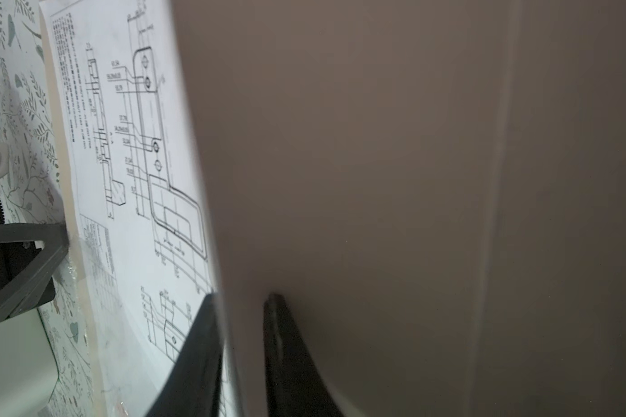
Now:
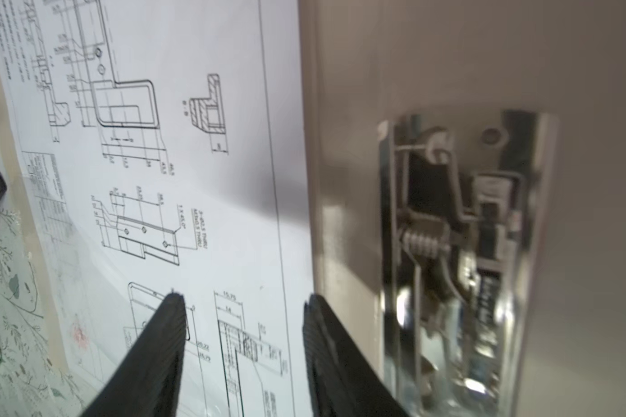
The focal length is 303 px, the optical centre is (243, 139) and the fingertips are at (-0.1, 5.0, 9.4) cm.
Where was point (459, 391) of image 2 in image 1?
out of view
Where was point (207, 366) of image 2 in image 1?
out of view
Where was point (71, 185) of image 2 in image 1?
[122, 266]
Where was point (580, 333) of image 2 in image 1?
out of view
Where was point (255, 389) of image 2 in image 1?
out of view
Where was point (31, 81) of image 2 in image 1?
[92, 151]
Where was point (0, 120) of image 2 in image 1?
[64, 176]
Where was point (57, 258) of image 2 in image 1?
[105, 325]
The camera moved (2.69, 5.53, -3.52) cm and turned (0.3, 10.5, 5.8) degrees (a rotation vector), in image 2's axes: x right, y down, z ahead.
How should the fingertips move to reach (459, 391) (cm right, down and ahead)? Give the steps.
In image 1: out of view, so can't triangulate
Depth by eye ≈ 9.7 cm
Right of the camera ≈ 6.9 cm
Down from the camera ≈ 7.6 cm
Offset = (right, down, depth) − fingertips = (6.9, 7.6, 9.7) − (-0.1, 5.0, 9.4) = (7.0, 2.6, 0.3) cm
Would the fingertips close on that exact spot? no
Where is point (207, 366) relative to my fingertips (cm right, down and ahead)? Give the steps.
In image 1: out of view, so can't triangulate
Depth by eye ≈ 15.8 cm
Right of the camera ≈ -1.9 cm
Down from the camera ≈ 11.1 cm
Offset = (right, down, depth) − fingertips = (-1.9, 11.1, 15.8) − (-0.1, 5.0, 9.4) = (-1.8, 6.1, 6.4) cm
Would the fingertips close on that exact spot? no
